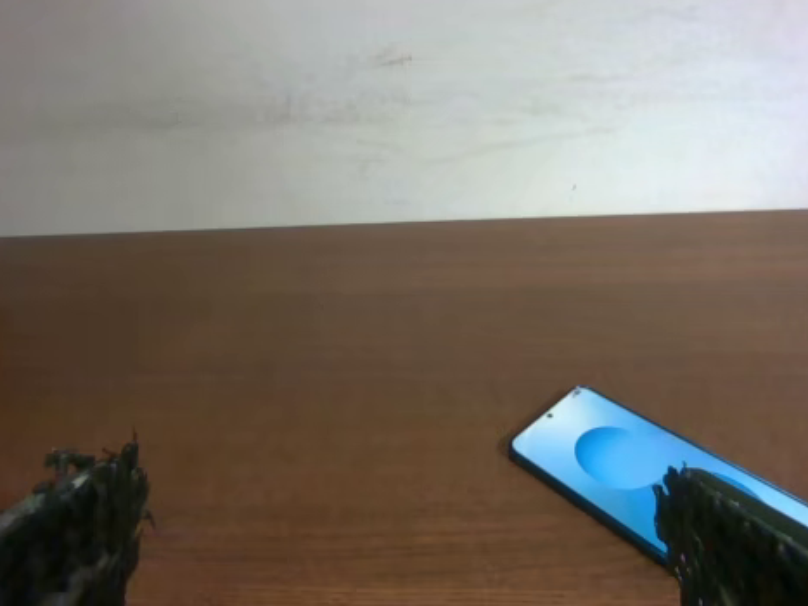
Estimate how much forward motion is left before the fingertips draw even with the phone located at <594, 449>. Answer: 7.0in
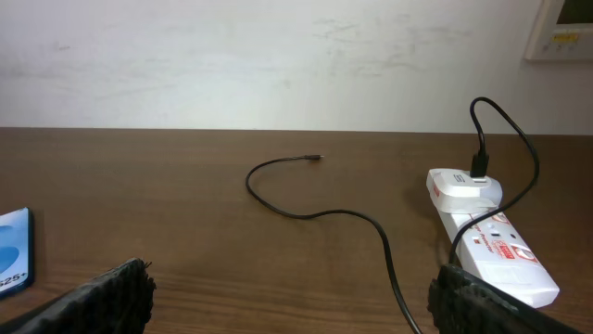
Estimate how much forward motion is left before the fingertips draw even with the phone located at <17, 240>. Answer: 8.2in
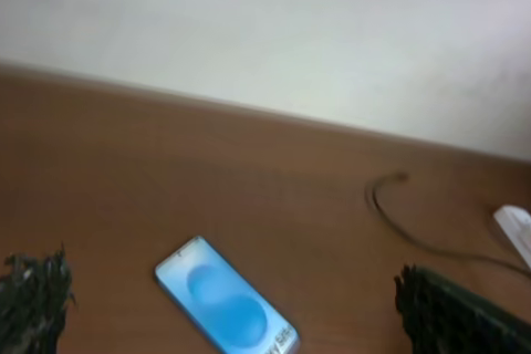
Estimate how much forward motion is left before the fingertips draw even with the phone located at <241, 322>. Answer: 7.5in
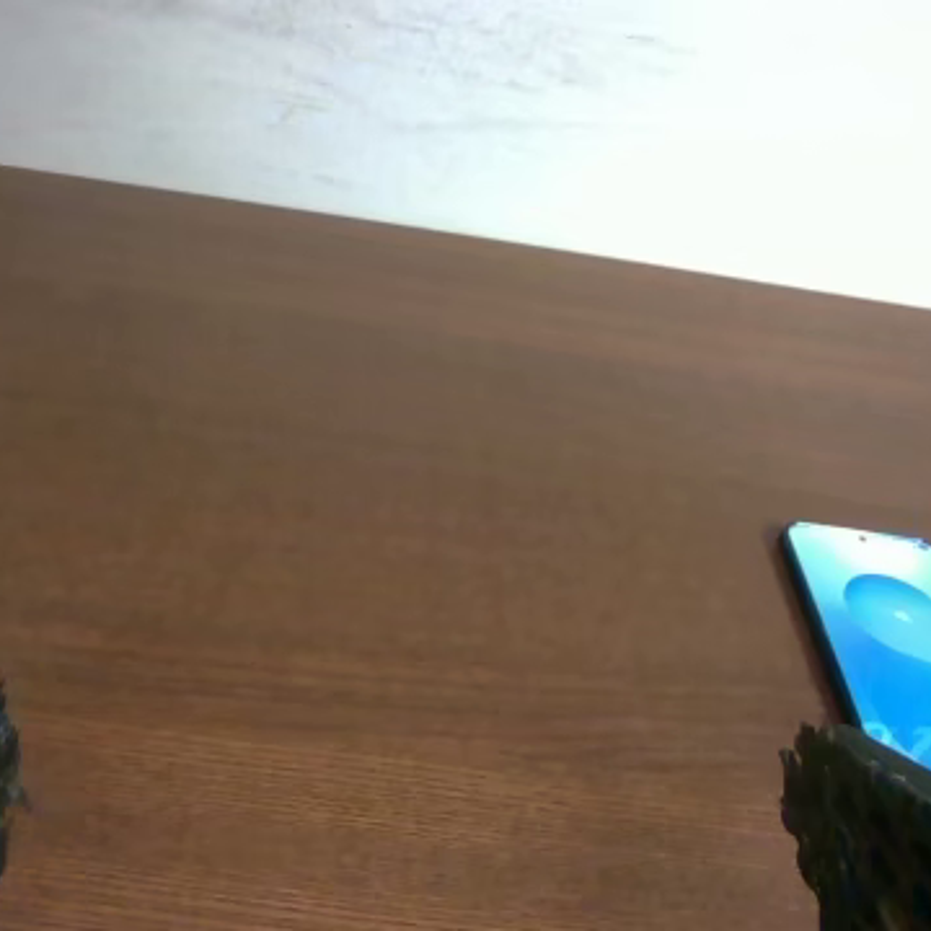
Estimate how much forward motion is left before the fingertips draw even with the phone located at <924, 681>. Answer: 7.2in
